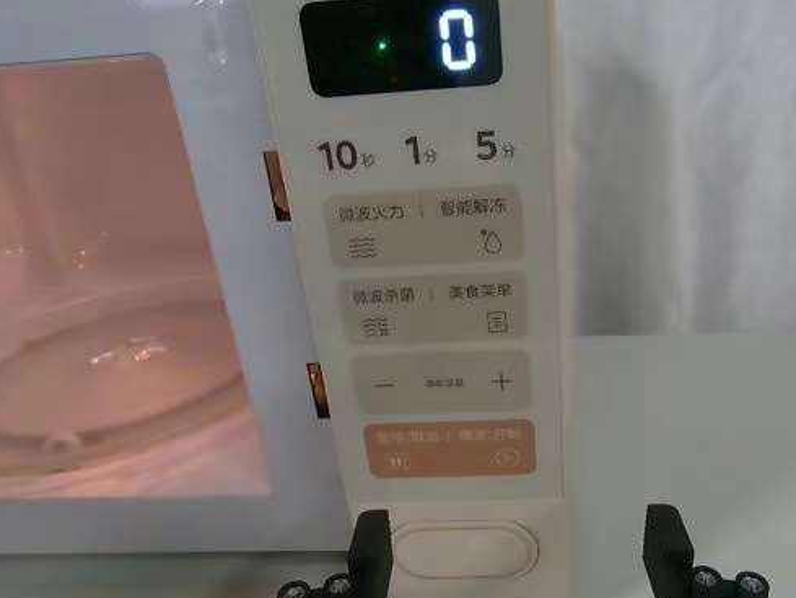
What depth does the camera see the display at (401, 43) at (cm)? Digits only.
Answer: 16.9
The orange key at (451, 445), length end to end (cm)? Digits only.
Answer: 5.8
